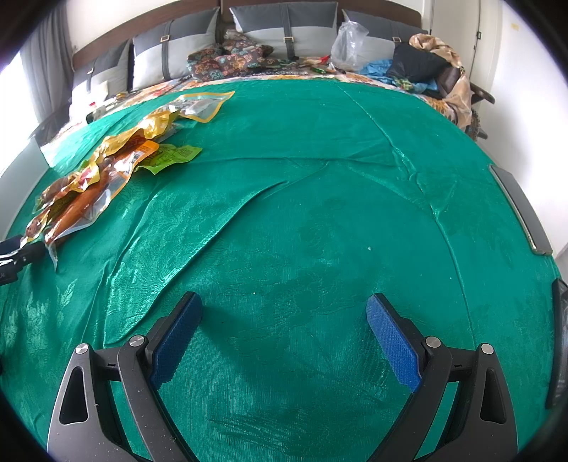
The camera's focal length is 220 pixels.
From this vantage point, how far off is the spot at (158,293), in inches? 4.7 inches
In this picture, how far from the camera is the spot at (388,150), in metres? 0.214 metres
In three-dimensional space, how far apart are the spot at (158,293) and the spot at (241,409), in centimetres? 8.5 centimetres
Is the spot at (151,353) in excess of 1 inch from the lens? yes
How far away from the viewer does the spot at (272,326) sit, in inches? 4.3 inches
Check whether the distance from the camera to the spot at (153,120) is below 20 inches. yes
